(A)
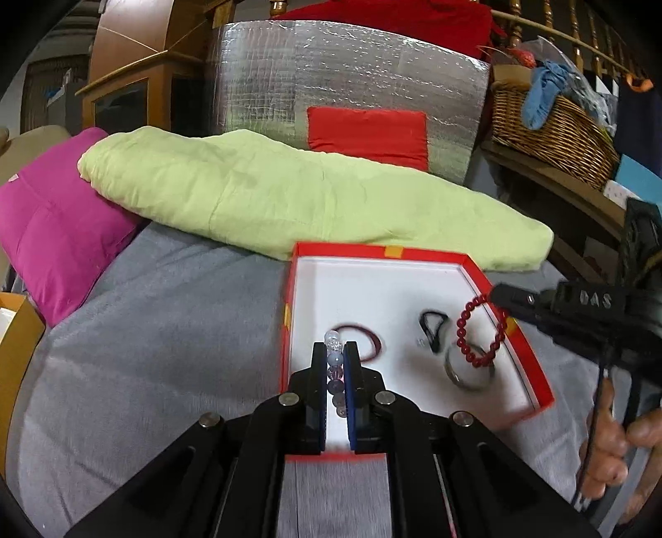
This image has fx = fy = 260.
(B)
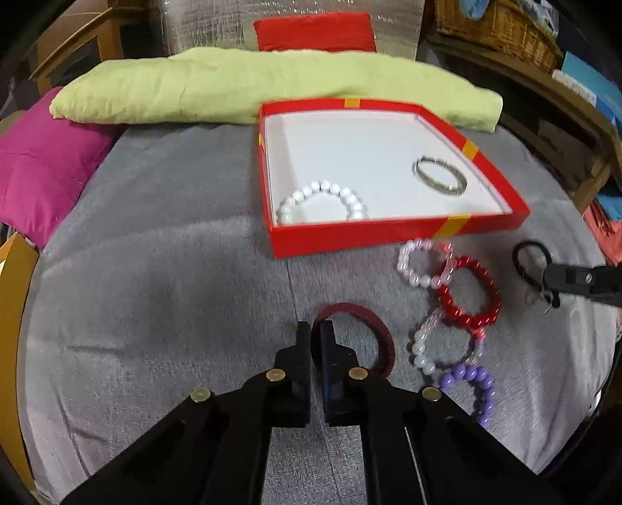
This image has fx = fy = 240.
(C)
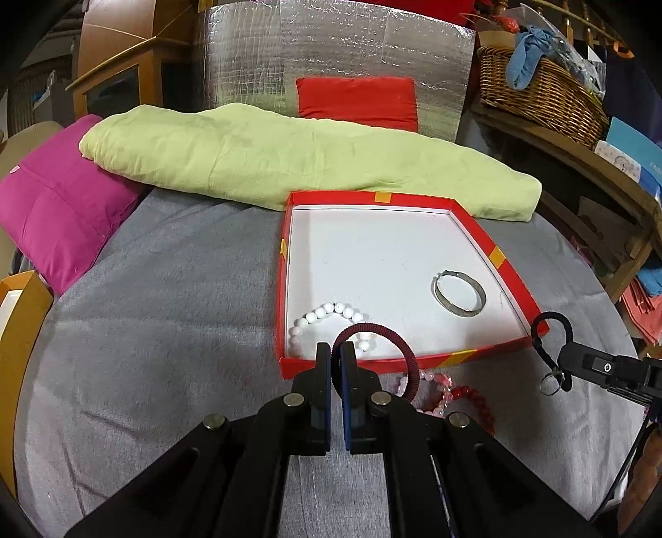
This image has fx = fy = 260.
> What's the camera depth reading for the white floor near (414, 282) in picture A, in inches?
approx. 13.1 inches
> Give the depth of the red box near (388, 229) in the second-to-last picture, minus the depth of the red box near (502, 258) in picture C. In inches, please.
-4.4 inches
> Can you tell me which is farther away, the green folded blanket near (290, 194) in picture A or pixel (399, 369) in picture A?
the green folded blanket near (290, 194) in picture A
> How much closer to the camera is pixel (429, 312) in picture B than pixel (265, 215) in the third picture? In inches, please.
8.3 inches
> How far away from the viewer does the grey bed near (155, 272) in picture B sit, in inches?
approx. 6.3 inches
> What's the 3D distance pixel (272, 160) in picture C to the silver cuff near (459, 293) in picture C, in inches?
approx. 11.8 inches
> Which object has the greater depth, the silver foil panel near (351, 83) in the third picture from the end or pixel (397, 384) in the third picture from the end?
the silver foil panel near (351, 83) in the third picture from the end
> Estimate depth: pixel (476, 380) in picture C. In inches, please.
approx. 7.2 inches
